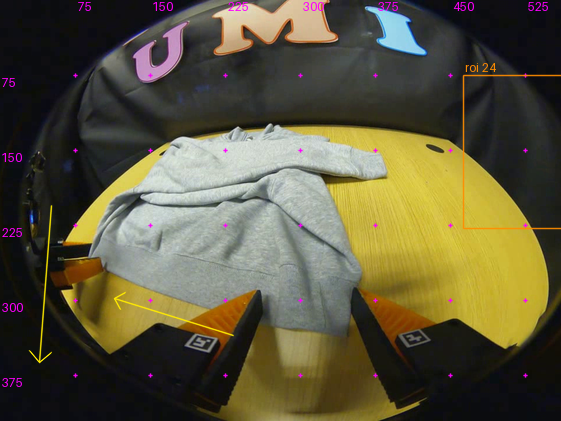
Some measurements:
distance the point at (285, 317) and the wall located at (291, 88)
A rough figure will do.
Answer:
59 cm
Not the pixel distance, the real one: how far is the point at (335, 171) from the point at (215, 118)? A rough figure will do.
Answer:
52 cm
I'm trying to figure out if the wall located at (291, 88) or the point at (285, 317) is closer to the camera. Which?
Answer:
the point at (285, 317)
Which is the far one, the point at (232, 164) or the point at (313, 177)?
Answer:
the point at (232, 164)
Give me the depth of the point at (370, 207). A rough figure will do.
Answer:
21 cm
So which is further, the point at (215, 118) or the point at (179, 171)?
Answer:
the point at (215, 118)
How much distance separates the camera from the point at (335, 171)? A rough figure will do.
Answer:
24 cm
